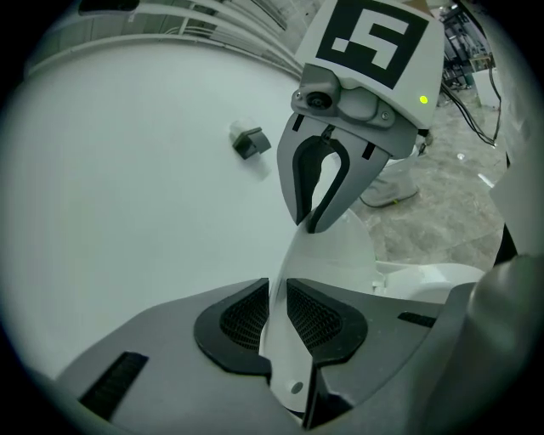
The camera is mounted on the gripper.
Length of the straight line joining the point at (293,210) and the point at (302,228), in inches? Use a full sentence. Measured point to point, the point at (293,210) and the point at (302,228) are 0.8 in apart.
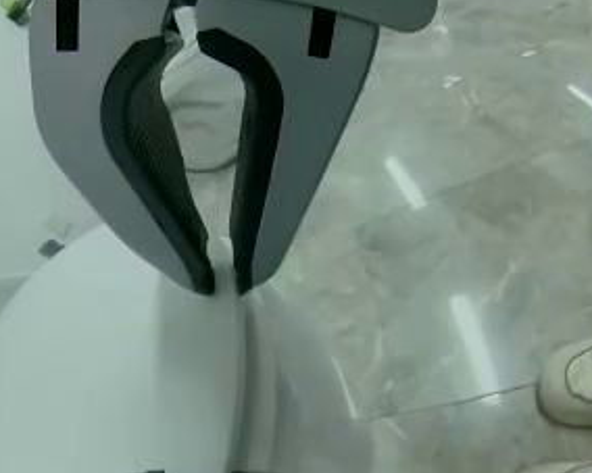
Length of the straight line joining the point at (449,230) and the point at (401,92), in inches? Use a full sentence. Measured point to point, the point at (449,230) and the point at (401,92) are 21.9 in apart.
